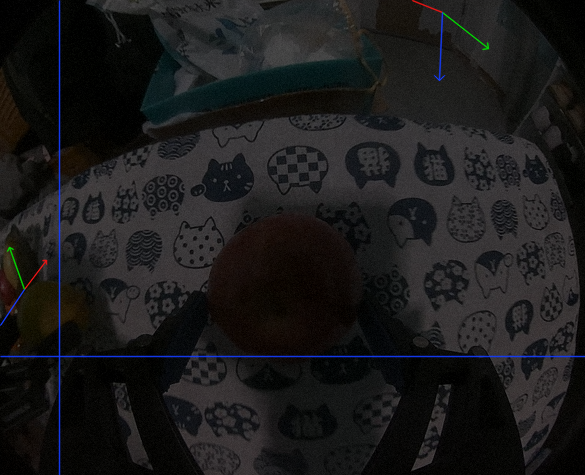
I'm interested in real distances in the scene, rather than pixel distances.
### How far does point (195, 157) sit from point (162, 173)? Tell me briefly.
approx 3.2 cm

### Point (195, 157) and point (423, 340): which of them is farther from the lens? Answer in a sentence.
That would be point (195, 157).

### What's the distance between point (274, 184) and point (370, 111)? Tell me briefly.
Somewhere around 28.9 cm.

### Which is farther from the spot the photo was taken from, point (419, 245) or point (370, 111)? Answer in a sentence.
Point (370, 111) is further.

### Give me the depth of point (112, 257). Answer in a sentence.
It's 15.1 cm away.

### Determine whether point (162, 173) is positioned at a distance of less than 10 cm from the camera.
No

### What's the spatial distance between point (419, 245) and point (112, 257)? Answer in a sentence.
I get 24.5 cm.

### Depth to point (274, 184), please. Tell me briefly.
Close to 15.2 cm.

